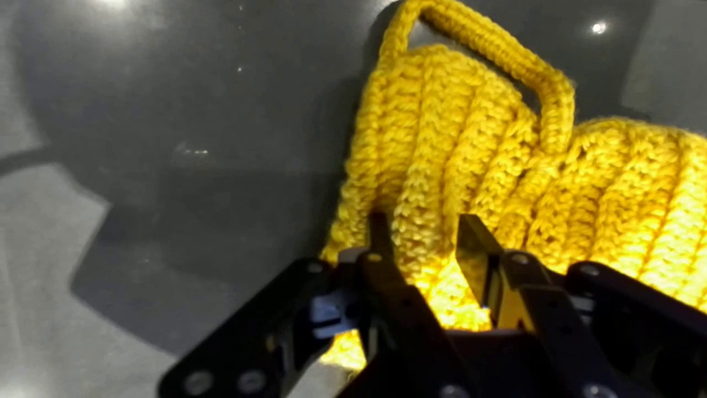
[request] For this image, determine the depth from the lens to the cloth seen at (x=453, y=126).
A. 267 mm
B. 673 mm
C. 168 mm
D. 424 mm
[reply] C.
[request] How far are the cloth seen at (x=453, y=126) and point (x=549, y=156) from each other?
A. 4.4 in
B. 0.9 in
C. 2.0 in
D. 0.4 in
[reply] C.
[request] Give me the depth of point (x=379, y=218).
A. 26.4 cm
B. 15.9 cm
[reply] B.
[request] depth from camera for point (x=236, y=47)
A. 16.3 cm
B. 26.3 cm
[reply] A.
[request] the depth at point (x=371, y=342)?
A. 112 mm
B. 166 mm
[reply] A.
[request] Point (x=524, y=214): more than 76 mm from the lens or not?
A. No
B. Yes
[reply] B.
